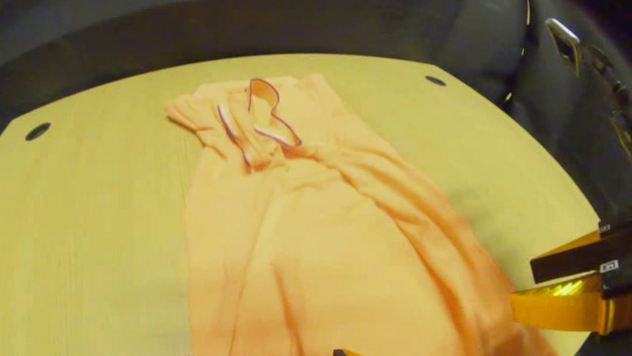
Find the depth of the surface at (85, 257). Roughly 7.3 inches from the viewpoint.
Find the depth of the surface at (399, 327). Roughly 7.1 inches from the viewpoint.
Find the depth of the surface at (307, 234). Roughly 9.2 inches from the viewpoint.
